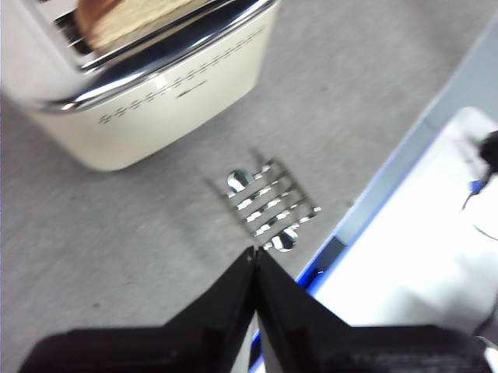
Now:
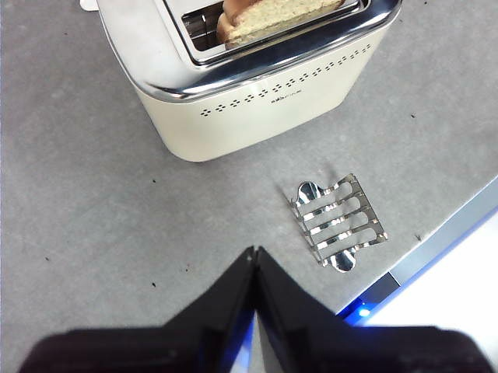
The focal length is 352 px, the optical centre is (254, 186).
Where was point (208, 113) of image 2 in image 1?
[109, 118]
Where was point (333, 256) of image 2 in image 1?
[275, 237]
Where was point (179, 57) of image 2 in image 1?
[57, 66]
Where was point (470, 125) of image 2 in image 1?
[377, 89]
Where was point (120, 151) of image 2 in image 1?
[29, 173]
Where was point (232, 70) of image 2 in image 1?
[121, 71]
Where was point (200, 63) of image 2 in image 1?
[85, 68]
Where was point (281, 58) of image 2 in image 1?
[171, 53]
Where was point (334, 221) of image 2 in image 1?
[270, 204]
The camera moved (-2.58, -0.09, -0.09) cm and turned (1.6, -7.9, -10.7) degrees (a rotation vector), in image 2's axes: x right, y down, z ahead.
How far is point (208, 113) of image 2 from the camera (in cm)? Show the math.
Same point in image 1: (109, 118)
Lens distortion: small
Without the rotation = (109, 118) rotated by (-1.6, 7.9, 10.7) degrees = (177, 111)
Parallax in x = 177 - 208 = -31 px
Pixels from centre = 177 - 254 = -77 px
Depth = (focal length * move right - pixels from centre * move ahead) / parallax = (352 * (-2.58) - (-77) * (-0.09)) / (-31) = (-908.16 - 6.93) / (-31) = -915.09 / (-31) = 29.5 cm
